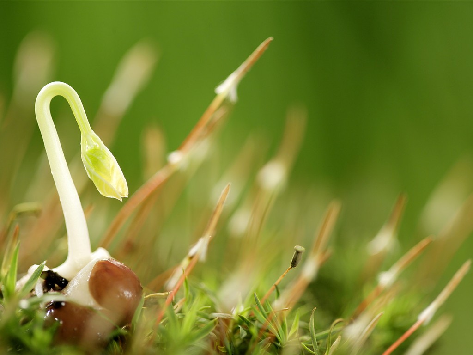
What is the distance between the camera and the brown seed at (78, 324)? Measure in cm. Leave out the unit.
10.6

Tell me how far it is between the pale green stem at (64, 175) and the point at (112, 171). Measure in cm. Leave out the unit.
0.7

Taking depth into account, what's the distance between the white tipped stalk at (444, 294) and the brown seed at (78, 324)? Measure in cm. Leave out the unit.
6.0

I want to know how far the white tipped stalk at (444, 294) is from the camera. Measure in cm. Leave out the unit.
12.8

